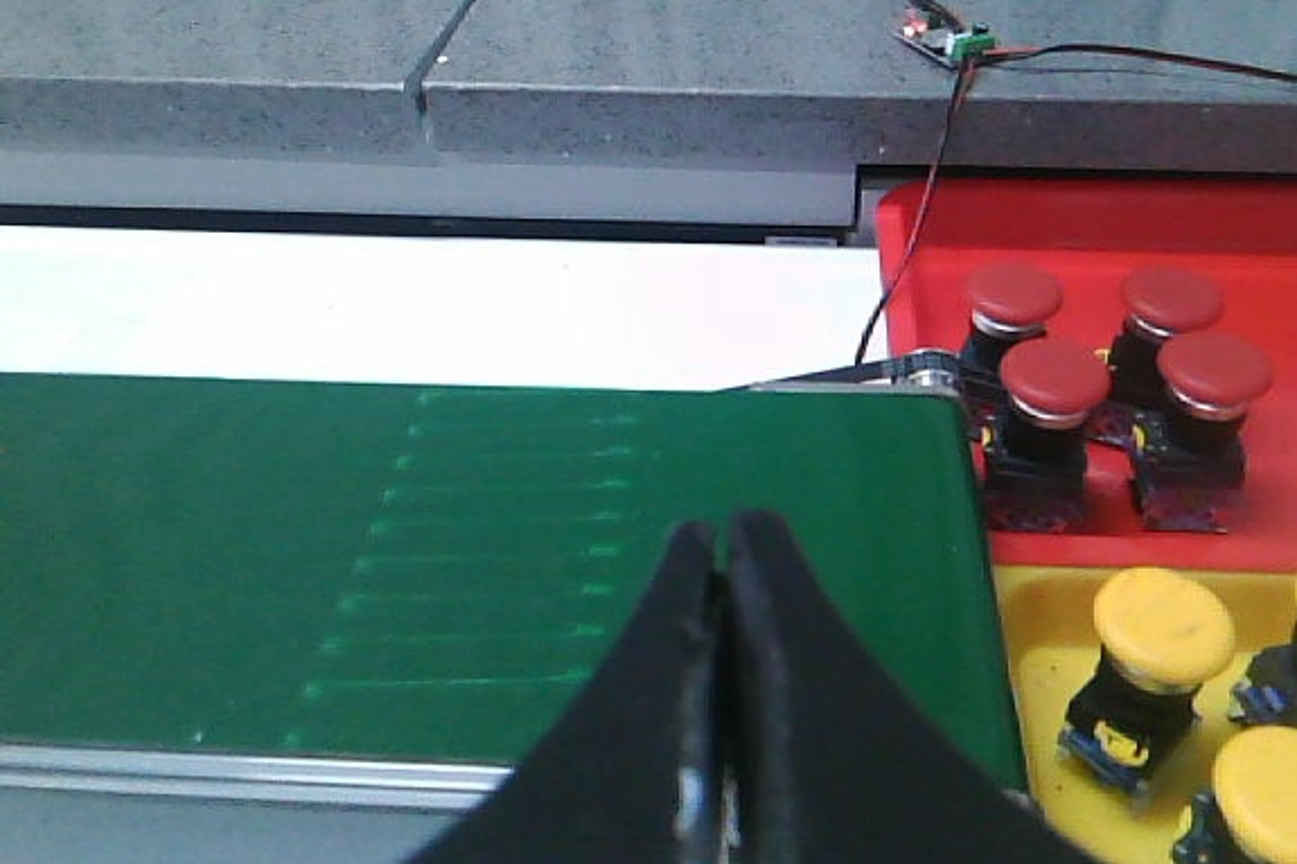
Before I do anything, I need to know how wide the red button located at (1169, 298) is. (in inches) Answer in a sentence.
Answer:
The estimated width of the red button located at (1169, 298) is 1.4 in.
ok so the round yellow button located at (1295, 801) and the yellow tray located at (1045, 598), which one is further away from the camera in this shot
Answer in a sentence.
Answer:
In terms of distance to the camera, between the round yellow button located at (1295, 801) and the yellow tray located at (1045, 598) the larger belongs to the yellow tray.
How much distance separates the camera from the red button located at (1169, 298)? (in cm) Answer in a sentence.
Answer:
Seen from the camera, the red button located at (1169, 298) lies at a depth of 42.8 cm.
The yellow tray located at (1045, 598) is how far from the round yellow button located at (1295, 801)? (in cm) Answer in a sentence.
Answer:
The actual distance between the round yellow button located at (1295, 801) and the yellow tray located at (1045, 598) is close to 12.0 cm.
